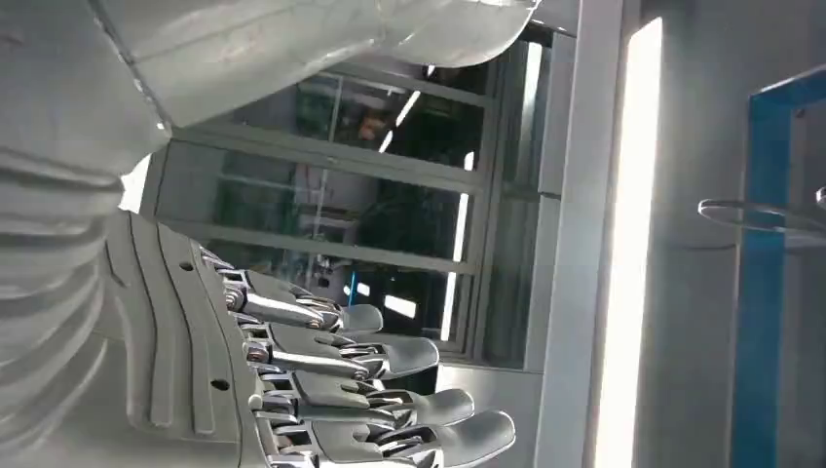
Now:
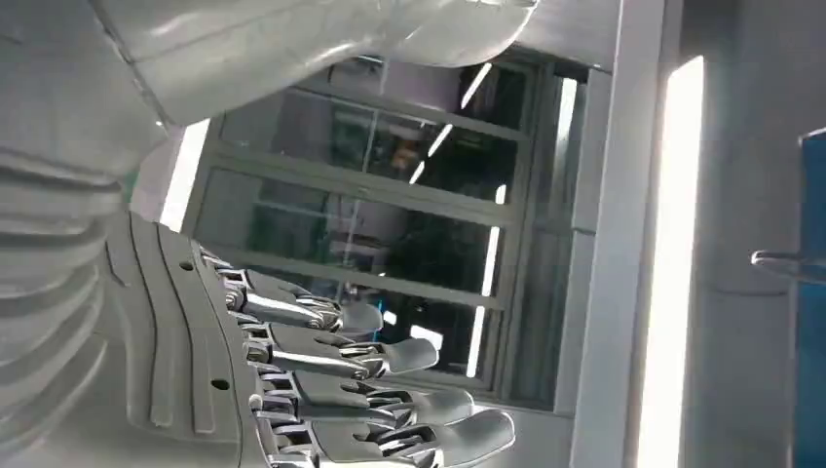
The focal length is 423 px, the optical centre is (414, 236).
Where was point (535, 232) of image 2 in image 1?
[503, 198]
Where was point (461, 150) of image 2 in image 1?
[429, 118]
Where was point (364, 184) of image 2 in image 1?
[332, 154]
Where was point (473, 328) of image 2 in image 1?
[446, 293]
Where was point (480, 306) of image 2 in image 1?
[452, 272]
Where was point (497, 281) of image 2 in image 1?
[467, 246]
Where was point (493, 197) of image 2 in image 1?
[462, 164]
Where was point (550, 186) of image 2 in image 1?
[517, 152]
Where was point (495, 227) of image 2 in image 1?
[464, 194]
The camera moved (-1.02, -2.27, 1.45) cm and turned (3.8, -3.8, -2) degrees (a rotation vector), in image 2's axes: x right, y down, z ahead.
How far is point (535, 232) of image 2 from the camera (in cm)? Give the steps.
Match in image 1: (503, 198)
Lens distortion: small
With the camera's turn undone = (503, 198) rotated by (-3.8, 3.8, 2) degrees = (533, 229)
Parallax in y = 229 - 232 = -3 px, too small to triangulate
Depth by eye: about 332.2 cm
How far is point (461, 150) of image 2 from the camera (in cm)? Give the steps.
Match in image 1: (429, 118)
Lens distortion: small
With the camera's turn undone = (429, 118) rotated by (-3.8, 3.8, 2) degrees = (460, 148)
Parallax in y = 148 - 150 = -2 px, too small to triangulate
Depth by eye: about 333.2 cm
